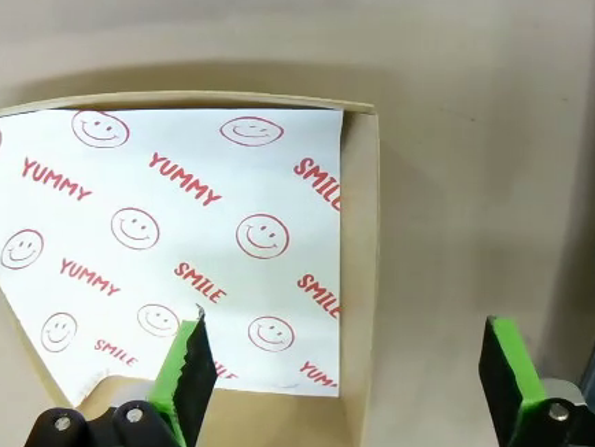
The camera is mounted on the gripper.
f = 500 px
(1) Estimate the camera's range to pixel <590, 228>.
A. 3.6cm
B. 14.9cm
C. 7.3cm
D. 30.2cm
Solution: B
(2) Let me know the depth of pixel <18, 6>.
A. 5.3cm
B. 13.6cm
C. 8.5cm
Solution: B
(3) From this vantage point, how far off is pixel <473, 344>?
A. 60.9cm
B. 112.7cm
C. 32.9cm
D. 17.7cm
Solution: D
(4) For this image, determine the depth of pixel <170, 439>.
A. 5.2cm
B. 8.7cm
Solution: B
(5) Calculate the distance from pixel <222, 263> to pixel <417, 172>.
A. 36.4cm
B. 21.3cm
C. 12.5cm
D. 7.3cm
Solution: D
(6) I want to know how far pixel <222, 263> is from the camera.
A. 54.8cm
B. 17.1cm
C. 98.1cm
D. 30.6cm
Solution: B
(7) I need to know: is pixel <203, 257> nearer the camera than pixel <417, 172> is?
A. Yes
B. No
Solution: B
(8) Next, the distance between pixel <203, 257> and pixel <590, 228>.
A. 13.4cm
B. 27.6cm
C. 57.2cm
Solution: A
